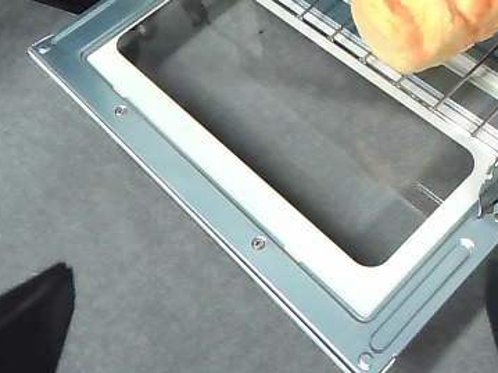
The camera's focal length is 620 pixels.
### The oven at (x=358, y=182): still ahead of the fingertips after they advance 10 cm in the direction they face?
Yep

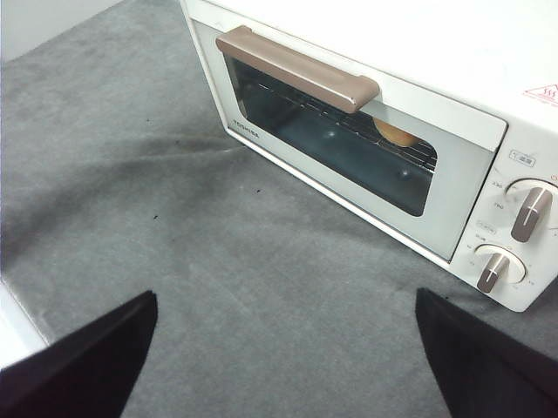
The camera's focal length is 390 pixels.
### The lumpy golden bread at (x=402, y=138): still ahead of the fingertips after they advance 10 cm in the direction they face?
Yep

